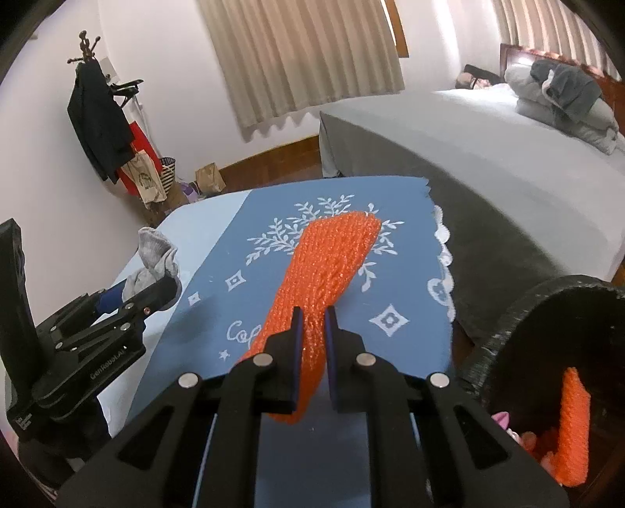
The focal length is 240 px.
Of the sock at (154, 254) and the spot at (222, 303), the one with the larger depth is the spot at (222, 303).
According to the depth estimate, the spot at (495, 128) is 0.602 m from the camera.
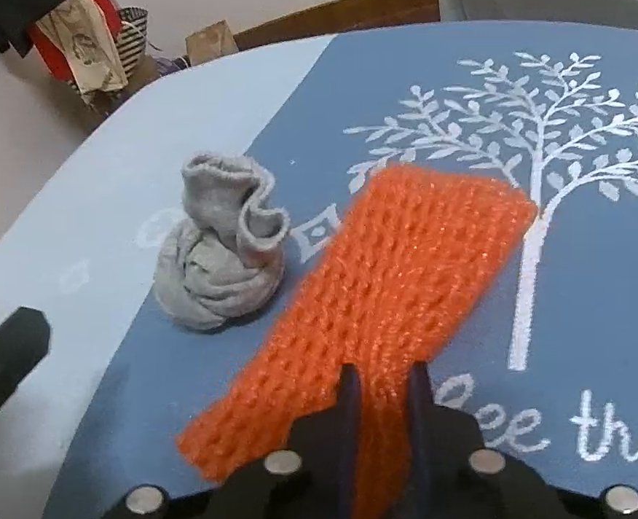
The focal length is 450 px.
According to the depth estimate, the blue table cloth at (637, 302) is 0.121 m from the camera.
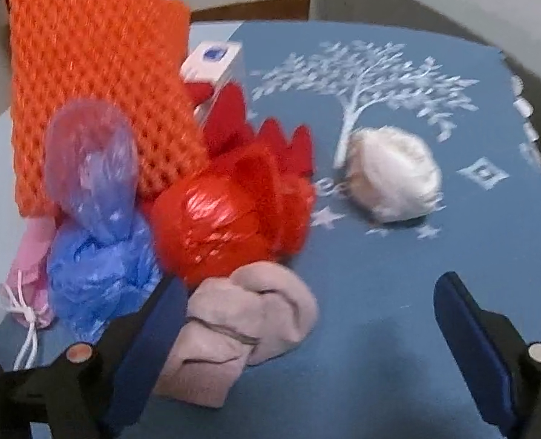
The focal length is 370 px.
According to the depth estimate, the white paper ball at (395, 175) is 0.171 m from the camera.
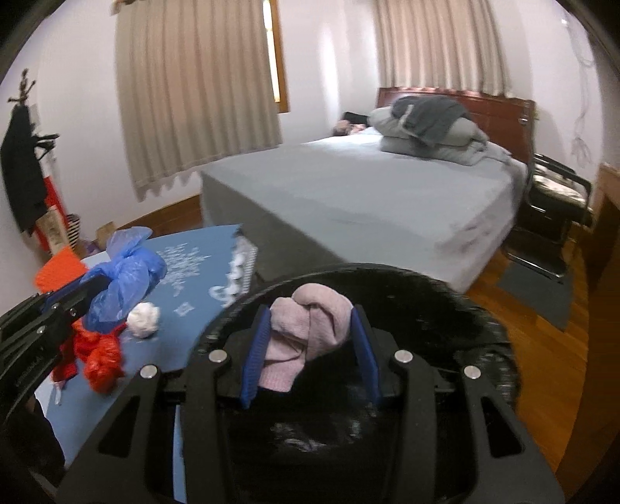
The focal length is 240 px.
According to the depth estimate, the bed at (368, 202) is 0.659 m from the camera.
